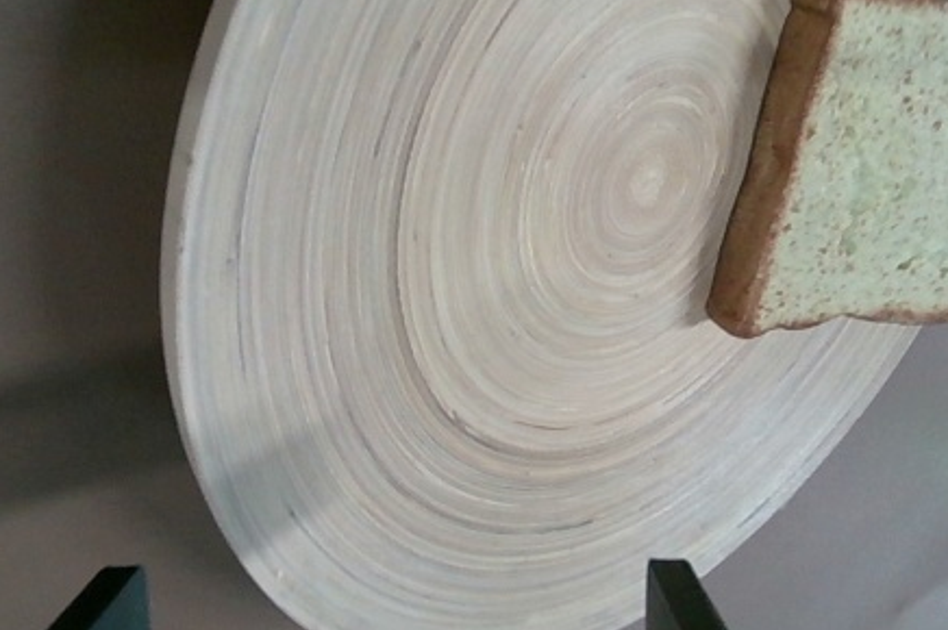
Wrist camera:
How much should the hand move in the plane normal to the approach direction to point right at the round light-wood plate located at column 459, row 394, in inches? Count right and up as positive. (0.5, 0.8)
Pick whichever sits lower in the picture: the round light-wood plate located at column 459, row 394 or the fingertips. the fingertips
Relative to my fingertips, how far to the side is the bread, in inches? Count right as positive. 6.4
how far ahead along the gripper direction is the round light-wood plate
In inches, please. 2.5
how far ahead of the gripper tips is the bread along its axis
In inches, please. 4.2
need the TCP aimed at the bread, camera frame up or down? up
